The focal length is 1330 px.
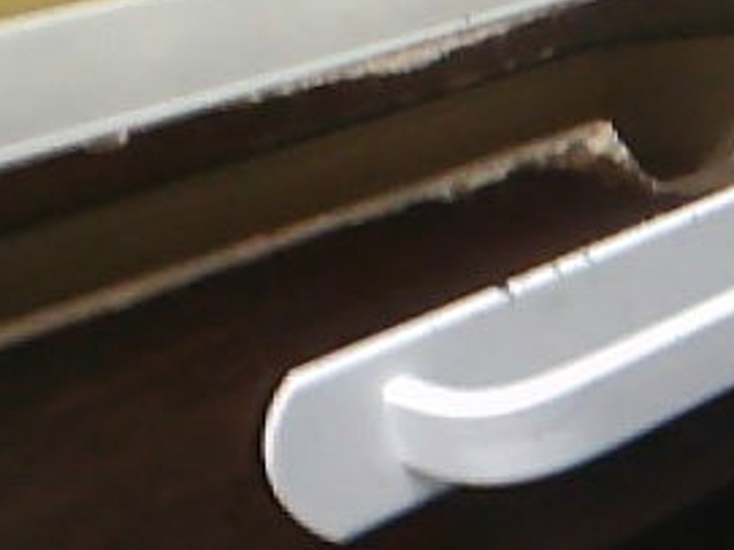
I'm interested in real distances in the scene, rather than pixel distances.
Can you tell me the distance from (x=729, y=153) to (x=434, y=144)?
0.297 feet

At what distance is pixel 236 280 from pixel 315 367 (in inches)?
0.71

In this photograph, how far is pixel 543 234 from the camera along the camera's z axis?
0.23 metres

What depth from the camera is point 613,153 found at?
0.771 feet

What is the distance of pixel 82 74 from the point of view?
0.29 m

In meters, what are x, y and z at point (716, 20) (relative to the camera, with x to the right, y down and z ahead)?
(0.097, -0.071, 0.365)

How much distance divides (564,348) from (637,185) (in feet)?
0.12

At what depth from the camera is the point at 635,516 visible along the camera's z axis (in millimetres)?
244

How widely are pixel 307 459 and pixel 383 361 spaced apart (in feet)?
0.06

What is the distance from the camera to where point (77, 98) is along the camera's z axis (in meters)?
0.29

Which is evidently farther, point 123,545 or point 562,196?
point 562,196

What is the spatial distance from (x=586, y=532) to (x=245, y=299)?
80 millimetres

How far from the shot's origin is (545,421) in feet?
0.64

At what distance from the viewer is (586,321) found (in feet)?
0.74

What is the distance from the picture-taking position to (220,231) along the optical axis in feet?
0.99

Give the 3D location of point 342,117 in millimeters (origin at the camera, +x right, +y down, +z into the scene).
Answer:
(-5, -36, 309)

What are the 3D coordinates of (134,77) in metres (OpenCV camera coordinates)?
(-0.049, -0.042, 0.293)

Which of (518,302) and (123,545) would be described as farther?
(518,302)

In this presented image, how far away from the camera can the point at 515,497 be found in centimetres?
22.9

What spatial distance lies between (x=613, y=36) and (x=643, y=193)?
0.12 meters
